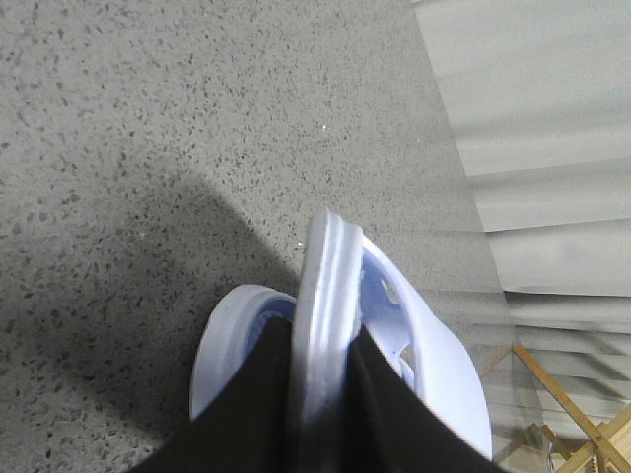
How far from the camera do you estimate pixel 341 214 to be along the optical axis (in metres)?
0.327

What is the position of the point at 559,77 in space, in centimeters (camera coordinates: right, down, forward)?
(26.5, -15.2, 53.3)

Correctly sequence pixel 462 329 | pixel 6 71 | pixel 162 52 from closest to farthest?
pixel 6 71 → pixel 162 52 → pixel 462 329

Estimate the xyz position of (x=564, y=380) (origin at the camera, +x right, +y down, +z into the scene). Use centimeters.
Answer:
(56.0, 37.0, 110.6)

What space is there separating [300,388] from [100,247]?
4.10 inches

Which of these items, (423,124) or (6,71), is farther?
(423,124)

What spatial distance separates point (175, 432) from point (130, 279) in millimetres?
65

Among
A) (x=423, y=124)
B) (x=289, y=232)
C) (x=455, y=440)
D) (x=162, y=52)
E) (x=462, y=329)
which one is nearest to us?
(x=455, y=440)

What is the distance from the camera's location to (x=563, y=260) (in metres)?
0.760

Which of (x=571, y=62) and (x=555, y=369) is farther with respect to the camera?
(x=555, y=369)

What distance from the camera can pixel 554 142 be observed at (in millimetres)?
574

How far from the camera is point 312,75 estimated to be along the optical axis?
0.986 feet

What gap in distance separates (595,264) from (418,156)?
0.438 meters

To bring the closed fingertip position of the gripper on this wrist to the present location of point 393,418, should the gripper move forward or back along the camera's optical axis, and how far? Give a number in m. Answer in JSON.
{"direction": "back", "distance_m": 0.042}

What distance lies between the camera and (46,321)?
0.150m

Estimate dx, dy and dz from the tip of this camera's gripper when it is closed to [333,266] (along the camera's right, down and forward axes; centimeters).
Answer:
(0.4, -2.2, -0.9)

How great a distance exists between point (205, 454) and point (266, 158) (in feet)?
0.662

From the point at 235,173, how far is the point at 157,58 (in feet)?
0.203

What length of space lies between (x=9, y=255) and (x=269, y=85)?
0.158 m

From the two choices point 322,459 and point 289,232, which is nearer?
point 322,459

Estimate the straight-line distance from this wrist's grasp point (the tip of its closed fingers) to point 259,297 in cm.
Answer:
10.5

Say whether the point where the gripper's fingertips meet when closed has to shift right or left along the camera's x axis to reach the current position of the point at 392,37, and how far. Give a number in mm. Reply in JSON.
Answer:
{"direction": "right", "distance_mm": 67}

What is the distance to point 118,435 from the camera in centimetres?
17.1

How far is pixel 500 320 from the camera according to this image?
83.2 centimetres

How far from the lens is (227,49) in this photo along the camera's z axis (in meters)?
0.231

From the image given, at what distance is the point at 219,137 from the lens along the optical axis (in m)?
0.223

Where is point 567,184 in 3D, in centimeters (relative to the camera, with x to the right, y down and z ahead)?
(33.0, -4.2, 64.3)
